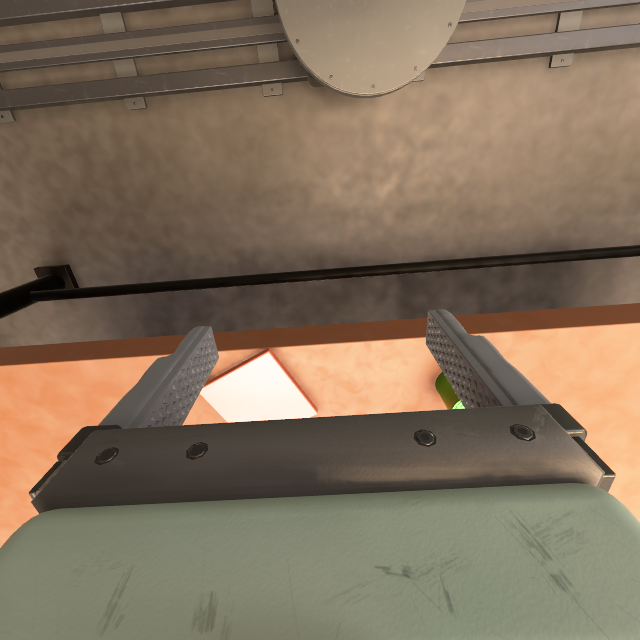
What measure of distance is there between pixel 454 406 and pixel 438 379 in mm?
58

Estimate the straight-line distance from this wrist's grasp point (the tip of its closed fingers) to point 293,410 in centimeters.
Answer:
32.2

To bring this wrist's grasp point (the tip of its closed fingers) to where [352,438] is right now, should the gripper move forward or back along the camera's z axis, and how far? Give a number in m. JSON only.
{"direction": "back", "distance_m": 0.095}

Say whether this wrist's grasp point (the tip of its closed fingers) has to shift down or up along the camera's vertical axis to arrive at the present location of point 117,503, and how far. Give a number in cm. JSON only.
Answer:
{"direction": "down", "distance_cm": 2.8}

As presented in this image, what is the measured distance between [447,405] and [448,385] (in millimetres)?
27

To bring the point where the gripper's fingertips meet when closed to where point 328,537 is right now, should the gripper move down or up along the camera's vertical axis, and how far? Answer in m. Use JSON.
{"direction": "down", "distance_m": 0.027}

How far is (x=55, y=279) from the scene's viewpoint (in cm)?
112.8

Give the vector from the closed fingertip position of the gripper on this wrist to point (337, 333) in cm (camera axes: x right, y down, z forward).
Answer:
(2.5, 1.2, 28.4)

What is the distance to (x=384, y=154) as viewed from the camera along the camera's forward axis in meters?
1.00

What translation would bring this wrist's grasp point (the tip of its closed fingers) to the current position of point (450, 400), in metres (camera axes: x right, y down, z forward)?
(0.169, 0.096, 0.237)

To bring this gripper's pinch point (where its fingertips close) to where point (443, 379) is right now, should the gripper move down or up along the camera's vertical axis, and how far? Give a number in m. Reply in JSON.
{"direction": "down", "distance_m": 0.075}

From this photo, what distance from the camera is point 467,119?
3.130 feet

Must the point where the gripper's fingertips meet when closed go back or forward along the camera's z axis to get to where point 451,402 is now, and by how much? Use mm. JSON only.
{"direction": "forward", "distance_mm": 234}

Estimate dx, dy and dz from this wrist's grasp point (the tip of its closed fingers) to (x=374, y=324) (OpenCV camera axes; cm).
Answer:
(8.1, -0.1, 30.0)

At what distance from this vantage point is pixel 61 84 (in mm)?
890

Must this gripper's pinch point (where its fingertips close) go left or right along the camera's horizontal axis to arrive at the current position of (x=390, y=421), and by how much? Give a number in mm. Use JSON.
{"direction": "right", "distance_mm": 17}

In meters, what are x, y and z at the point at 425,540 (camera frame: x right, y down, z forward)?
(0.016, 0.034, 0.048)

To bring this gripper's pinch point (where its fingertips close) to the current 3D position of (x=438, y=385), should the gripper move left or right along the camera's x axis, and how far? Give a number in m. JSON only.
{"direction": "right", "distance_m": 0.168}

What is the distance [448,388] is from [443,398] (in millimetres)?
17

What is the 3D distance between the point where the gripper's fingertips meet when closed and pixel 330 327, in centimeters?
30.3
